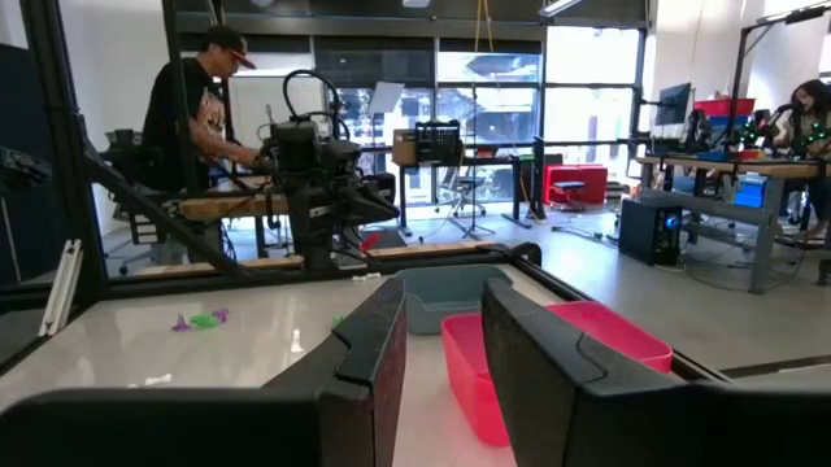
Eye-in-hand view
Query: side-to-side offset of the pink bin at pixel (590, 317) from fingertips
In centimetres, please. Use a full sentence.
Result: The left/right displacement of the pink bin at pixel (590, 317) relative to the tool tip is 18 cm to the right.
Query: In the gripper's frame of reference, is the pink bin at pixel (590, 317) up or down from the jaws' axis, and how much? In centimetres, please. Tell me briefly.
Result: Move the gripper 20 cm down.
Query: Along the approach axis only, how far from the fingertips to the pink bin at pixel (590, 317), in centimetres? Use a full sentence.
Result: The approach-axis offset between the TCP and the pink bin at pixel (590, 317) is 31 cm.
